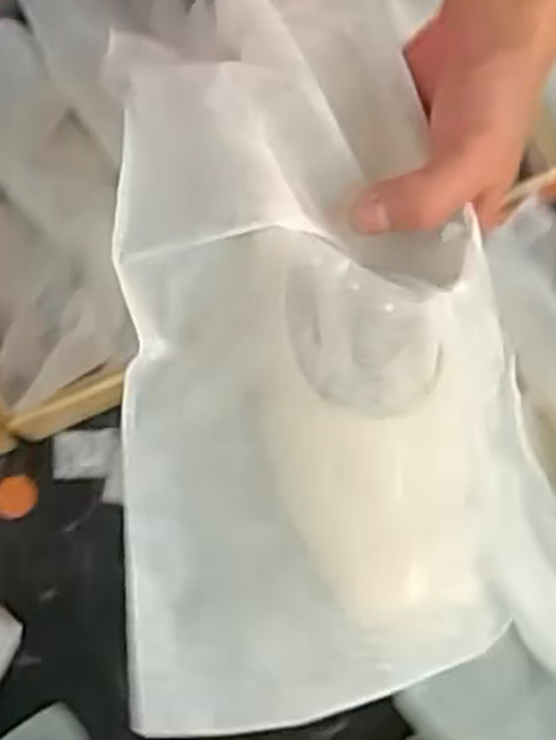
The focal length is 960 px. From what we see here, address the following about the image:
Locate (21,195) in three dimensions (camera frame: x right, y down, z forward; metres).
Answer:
(-0.153, -0.104, 0.560)

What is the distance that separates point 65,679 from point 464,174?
416mm

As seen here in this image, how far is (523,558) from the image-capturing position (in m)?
0.37

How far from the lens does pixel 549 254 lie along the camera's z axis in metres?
0.60

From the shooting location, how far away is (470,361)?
0.38m

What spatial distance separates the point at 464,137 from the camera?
0.37 meters

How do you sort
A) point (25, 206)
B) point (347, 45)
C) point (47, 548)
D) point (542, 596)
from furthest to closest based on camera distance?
point (47, 548)
point (25, 206)
point (347, 45)
point (542, 596)

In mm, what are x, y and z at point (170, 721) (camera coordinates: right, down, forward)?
(-37, 119, 333)

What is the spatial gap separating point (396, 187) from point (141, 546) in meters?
0.17

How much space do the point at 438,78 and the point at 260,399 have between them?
0.507ft

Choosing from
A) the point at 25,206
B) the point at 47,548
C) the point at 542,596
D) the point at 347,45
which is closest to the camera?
the point at 542,596

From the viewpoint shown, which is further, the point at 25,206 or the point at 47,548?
the point at 47,548

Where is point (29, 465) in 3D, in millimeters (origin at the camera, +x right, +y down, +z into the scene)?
(-165, 63, 636)

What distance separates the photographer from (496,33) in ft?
1.28

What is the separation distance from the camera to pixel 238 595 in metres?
0.35

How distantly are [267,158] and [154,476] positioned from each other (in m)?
0.13

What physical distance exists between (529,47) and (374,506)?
0.639ft

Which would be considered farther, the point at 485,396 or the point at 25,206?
the point at 25,206

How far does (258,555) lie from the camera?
0.36 metres

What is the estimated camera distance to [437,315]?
38.2 cm

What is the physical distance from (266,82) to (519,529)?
19.8 centimetres

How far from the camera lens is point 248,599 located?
0.35 m

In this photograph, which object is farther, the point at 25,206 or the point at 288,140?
the point at 25,206
